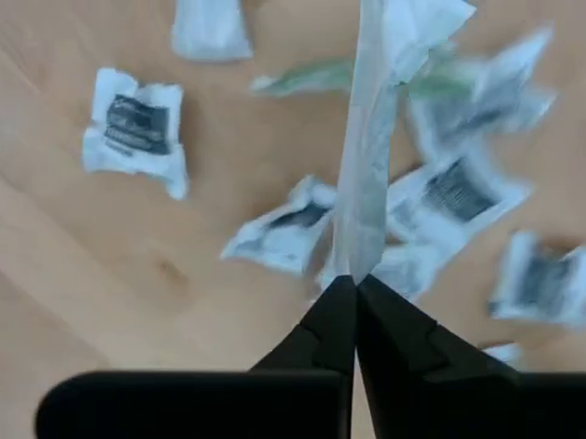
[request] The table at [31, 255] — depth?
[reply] It's about 8.1 inches away.
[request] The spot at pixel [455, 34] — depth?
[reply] It's about 5.9 inches away.
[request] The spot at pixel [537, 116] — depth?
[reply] It's about 6.2 inches away.
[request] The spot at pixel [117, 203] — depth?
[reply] It's about 7.6 inches away.
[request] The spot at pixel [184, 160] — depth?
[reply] It's about 7.1 inches away.
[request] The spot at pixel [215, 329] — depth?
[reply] It's about 8.4 inches away.
